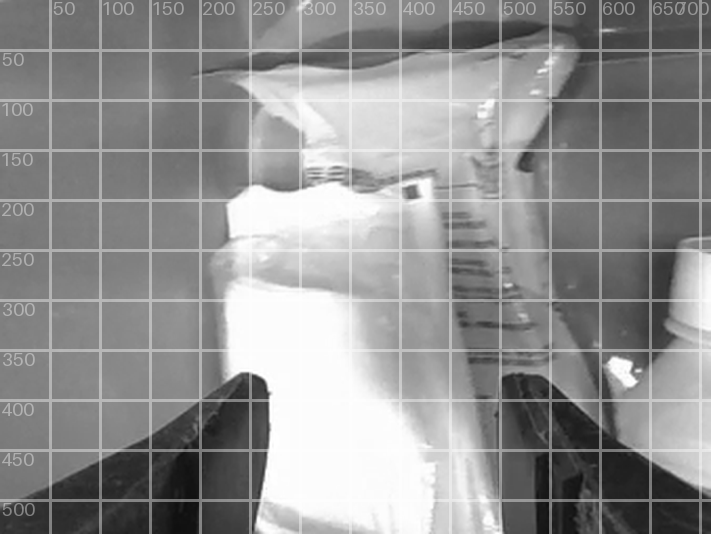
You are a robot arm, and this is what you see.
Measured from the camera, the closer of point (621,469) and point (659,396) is point (621,469).
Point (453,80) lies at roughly 17.7 cm from the camera.
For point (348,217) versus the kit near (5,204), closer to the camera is the kit near (5,204).
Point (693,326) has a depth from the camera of 16.2 cm.
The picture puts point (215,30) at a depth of 16.5 cm.
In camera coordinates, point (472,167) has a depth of 18.5 cm.
